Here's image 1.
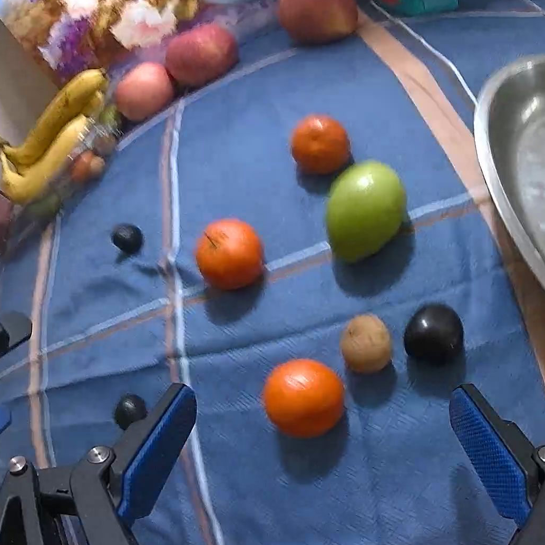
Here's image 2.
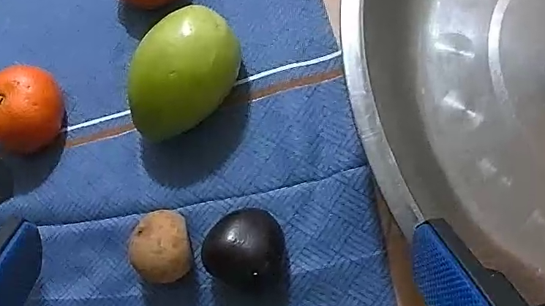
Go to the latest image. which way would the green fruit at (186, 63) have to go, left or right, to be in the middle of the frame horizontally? right
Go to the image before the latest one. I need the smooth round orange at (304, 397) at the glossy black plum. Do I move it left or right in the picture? right
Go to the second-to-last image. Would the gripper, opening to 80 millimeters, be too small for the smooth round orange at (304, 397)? no
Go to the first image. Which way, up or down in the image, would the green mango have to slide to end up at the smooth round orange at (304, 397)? down
